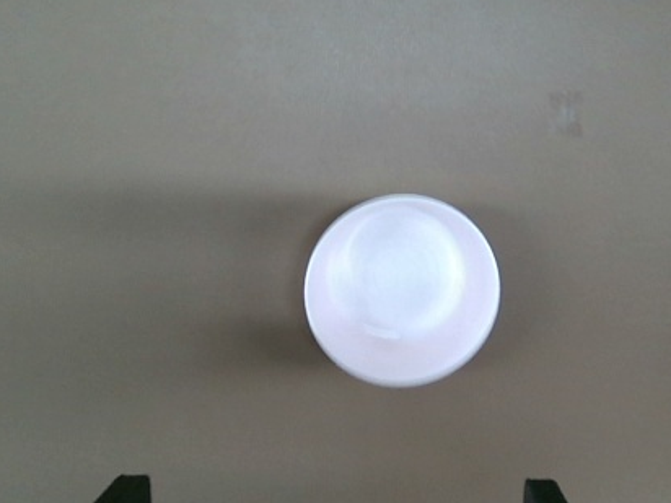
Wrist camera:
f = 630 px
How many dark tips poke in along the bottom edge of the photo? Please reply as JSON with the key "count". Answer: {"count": 2}
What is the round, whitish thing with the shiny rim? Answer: It looks like a small bowl or cup seen from above.
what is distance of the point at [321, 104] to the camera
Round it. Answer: about 40 centimeters
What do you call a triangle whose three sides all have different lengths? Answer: A scalene triangle
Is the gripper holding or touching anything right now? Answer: No, the gripper doesn't appear to be holding or touching anything.
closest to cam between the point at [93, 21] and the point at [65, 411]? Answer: the point at [93, 21]
